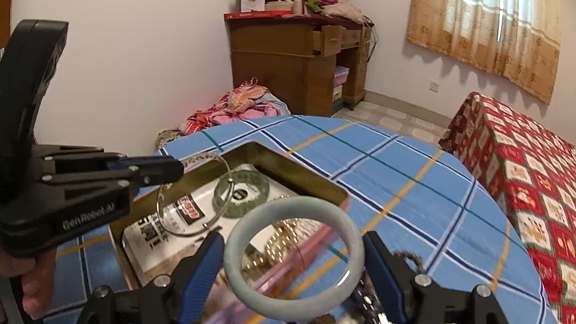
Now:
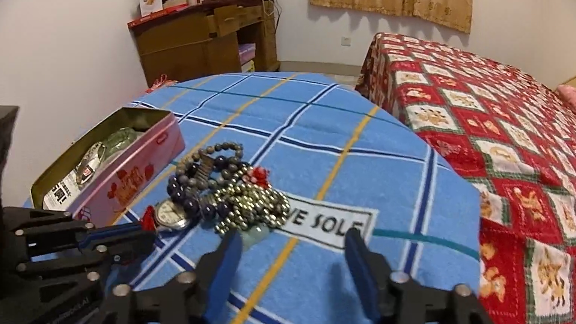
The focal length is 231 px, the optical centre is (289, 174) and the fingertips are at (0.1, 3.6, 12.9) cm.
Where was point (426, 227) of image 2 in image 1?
out of view
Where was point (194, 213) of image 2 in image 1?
out of view
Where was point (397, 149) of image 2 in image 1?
[526, 284]
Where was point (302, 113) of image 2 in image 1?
[461, 222]
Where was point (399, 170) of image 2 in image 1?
[528, 312]
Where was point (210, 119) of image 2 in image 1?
[368, 197]
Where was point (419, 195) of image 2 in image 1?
out of view
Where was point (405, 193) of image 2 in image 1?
out of view
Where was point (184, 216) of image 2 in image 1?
out of view
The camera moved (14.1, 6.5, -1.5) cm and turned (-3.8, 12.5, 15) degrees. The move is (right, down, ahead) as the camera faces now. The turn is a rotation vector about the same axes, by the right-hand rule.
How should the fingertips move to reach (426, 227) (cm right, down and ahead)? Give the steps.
Same point in image 1: out of view, so can't triangulate
Depth by eye ≈ 12.5 cm
Right of the camera ≈ 8.6 cm
Down from the camera ≈ 3.3 cm
Offset = (right, down, depth) − fingertips = (8.6, 3.3, 12.5) − (0.1, 3.6, 12.9) = (8.5, -0.3, -0.4) cm
Would the fingertips close on that exact spot? no
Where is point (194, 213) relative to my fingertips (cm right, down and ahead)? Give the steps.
Same point in image 1: out of view, so can't triangulate
Depth by eye ≈ 16.5 cm
Right of the camera ≈ -7.3 cm
Down from the camera ≈ 3.0 cm
Offset = (right, down, depth) − fingertips = (-7.3, 3.0, 16.5) − (0.1, 3.6, 12.9) = (-7.4, -0.6, 3.6) cm
Would the fingertips close on that exact spot? no
